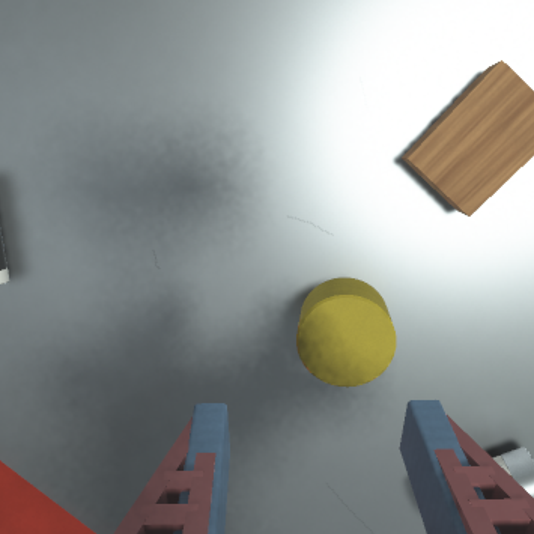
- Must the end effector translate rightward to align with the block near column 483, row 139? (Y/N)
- Y
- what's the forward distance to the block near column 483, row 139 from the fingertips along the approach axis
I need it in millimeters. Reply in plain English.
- Estimated 106 millimetres.
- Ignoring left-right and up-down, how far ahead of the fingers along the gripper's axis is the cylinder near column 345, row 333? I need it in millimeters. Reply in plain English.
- Close to 83 millimetres.
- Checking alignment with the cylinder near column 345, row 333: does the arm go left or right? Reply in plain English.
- Should be right.
